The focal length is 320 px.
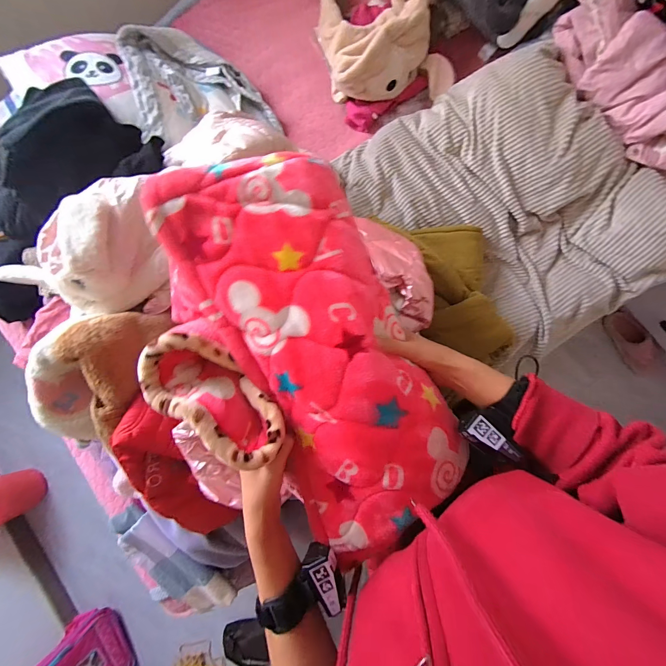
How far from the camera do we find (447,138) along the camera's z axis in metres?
0.771

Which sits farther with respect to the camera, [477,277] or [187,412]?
[477,277]

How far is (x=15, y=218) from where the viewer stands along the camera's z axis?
73.4 cm

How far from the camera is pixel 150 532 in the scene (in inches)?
28.92

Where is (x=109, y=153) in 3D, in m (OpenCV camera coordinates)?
(-0.493, -0.396, 0.702)

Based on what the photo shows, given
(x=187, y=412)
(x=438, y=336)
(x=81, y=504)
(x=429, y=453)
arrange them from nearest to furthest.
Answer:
(x=187, y=412) → (x=429, y=453) → (x=438, y=336) → (x=81, y=504)

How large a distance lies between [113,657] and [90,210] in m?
1.696

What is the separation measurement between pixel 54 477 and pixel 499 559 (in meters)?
1.796

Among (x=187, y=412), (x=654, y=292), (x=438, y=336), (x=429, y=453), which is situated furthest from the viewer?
(x=654, y=292)

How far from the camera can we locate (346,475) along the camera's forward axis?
346 millimetres

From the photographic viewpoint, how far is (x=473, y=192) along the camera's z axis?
0.780 meters

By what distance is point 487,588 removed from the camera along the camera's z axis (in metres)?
0.214

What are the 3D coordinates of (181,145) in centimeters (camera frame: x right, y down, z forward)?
(-35.8, -44.2, 75.0)

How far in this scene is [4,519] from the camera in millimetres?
1209

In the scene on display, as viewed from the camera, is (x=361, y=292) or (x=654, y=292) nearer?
(x=361, y=292)

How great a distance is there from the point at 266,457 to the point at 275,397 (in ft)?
0.215

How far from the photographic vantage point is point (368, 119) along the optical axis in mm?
866

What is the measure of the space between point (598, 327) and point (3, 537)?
7.882 feet

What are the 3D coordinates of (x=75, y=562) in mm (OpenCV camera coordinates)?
(-1111, 988, 1369)

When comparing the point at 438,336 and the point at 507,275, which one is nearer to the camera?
the point at 438,336

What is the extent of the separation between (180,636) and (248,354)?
1.638 m

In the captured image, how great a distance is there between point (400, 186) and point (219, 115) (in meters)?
0.451

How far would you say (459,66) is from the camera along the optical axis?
0.909 m
